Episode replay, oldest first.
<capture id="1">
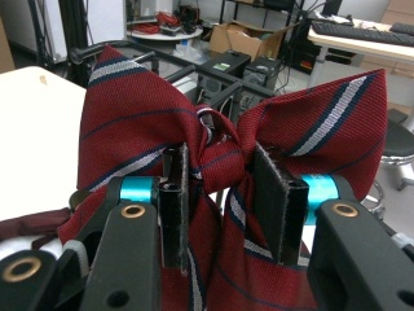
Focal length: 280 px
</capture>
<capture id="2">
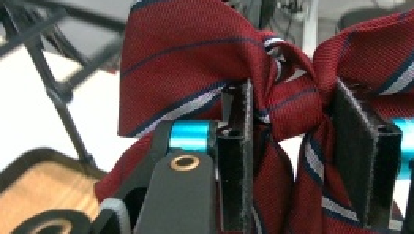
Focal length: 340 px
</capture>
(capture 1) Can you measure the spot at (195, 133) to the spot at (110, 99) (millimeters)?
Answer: 31 millimeters
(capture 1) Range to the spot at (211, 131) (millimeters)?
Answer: 106 millimeters
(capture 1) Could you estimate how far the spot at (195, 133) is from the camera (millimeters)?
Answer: 97 millimeters
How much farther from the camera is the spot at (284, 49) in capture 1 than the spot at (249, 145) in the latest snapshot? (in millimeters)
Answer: 2478 millimeters
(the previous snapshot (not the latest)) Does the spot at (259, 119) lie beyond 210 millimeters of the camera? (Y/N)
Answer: N
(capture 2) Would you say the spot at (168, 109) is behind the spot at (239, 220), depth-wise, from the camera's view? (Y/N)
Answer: Y
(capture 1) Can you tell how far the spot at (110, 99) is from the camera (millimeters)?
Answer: 95 millimeters
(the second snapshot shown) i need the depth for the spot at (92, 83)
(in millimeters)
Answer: 462 millimeters
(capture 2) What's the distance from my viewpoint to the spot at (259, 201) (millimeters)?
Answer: 98 millimeters
